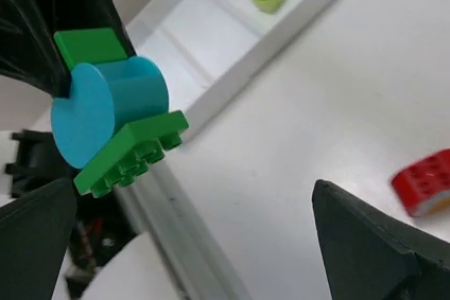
Sweeping your gaze up the frame from its lower edge, which would you notice first, the red lego @ (440, 180) or the small dark green plastic brick @ (80, 46)?
A) the small dark green plastic brick
B) the red lego

B

If this picture were rotated 180 degrees, would the red lego @ (440, 180) end up to the right or left of the small dark green plastic brick @ (80, 46)?
A) right
B) left

B

A person stands in front of the camera, facing it. Which of their hands, left or right, is farther from the red lego @ (440, 180)?
A) left
B) right

B

If they were matching objects, which would take up more pixels in this wrist-camera shot, the red lego @ (440, 180) or the small dark green plastic brick @ (80, 46)?
A) the small dark green plastic brick
B) the red lego

A

